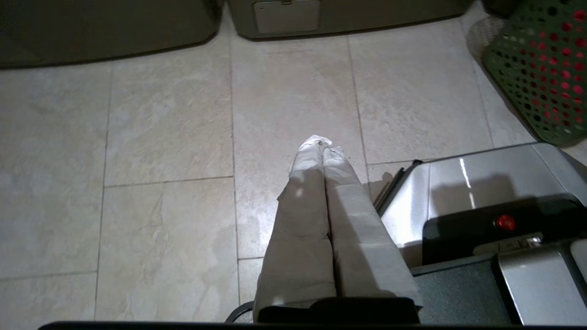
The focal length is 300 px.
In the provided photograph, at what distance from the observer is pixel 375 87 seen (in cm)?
80.2

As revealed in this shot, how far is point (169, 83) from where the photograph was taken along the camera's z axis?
83.1cm

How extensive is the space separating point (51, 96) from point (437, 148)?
3.522 feet

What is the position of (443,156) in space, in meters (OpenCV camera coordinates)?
(0.378, -0.024, 0.757)

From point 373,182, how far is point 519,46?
0.443 metres

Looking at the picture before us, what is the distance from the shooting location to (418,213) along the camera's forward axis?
49.9 cm

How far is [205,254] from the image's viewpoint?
2.390 feet

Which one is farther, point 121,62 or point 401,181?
point 121,62

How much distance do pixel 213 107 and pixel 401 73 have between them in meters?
0.517

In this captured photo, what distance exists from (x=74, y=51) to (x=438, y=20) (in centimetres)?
101.2

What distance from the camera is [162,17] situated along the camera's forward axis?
735mm

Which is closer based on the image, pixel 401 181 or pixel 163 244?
pixel 401 181

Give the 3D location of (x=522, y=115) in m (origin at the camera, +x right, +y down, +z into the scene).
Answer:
(0.577, -0.128, 0.751)

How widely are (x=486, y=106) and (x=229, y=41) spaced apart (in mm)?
716

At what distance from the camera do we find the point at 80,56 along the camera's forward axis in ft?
2.742

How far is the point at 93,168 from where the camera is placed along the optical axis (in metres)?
0.795

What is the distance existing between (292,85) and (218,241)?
0.444 metres

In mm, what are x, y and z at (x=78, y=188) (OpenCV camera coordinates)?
(-566, 57, 786)

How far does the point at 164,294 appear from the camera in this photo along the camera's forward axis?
0.714m

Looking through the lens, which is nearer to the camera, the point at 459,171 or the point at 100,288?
the point at 459,171

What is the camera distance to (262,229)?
0.732 meters
